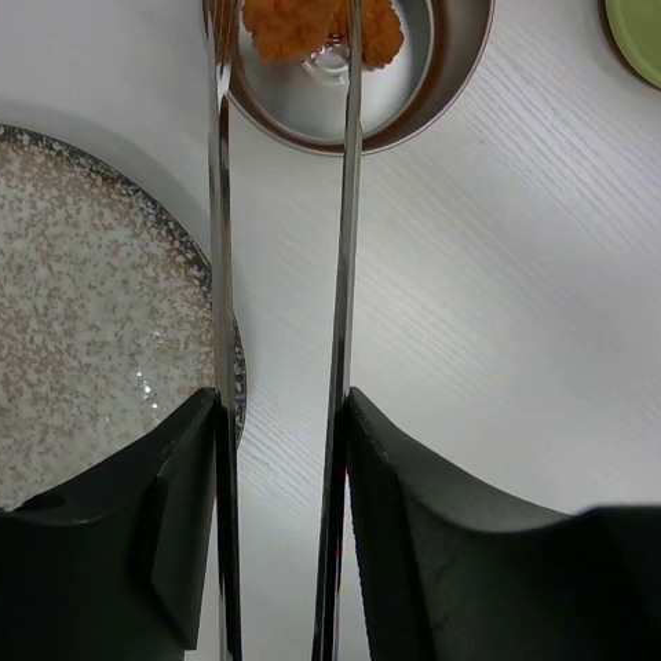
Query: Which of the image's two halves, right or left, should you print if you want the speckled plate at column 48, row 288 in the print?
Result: left
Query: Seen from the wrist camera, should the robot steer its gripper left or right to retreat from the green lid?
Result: left
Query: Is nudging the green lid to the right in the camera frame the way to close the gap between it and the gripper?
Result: no
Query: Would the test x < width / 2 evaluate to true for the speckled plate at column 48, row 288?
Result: yes
